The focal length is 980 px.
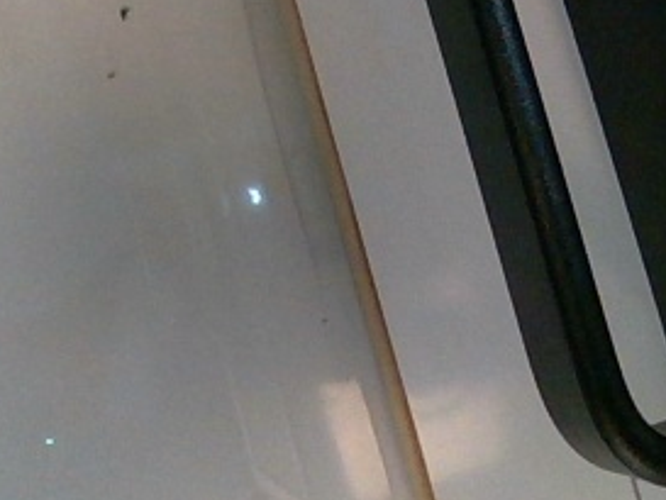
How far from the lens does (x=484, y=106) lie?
0.139 meters

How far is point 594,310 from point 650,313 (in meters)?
0.015

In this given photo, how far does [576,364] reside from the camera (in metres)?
0.138

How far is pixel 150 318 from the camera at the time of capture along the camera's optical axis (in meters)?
0.292

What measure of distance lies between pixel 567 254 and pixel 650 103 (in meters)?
0.027

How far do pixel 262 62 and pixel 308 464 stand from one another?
0.127m

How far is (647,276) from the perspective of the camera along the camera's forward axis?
14.7 cm

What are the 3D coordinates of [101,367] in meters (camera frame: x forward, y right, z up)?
(0.287, -0.068, -0.034)

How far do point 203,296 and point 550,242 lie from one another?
177 mm

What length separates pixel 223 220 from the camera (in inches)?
11.87

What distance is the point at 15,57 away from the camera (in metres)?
0.279

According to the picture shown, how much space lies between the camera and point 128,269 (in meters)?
0.290

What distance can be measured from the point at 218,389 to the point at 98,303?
0.147 feet

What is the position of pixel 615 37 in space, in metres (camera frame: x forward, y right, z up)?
(0.143, 0.041, 0.031)

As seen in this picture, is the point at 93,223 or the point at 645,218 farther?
the point at 93,223

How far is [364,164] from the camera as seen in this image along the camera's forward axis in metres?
0.281

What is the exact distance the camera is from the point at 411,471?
0.317 meters

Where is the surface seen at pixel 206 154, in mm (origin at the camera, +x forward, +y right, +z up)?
(300, -40, 30)
